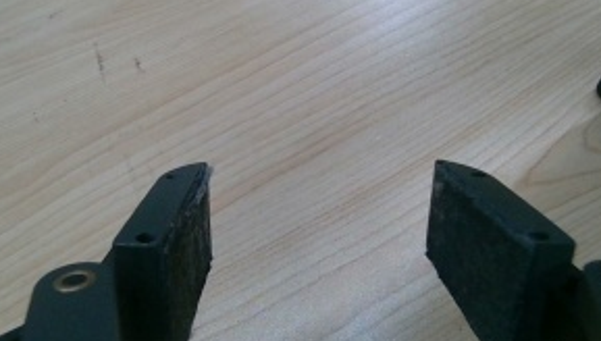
- Need depth of the spot at pixel [406, 281] from the camera. Use cm. Just the number.
= 16.0
- distance from camera to the spot at pixel [364, 117]? Use cm. Just the number.
= 20.3
- What distance separates the spot at pixel [568, 219] from the camera? Use cm. Just the number.
= 16.3
- distance from camera to the spot at pixel [46, 73]? Use cm. Just the number.
= 26.3
- camera to the spot at pixel [84, 235] distance pls
Use cm. Just the number.
= 19.2
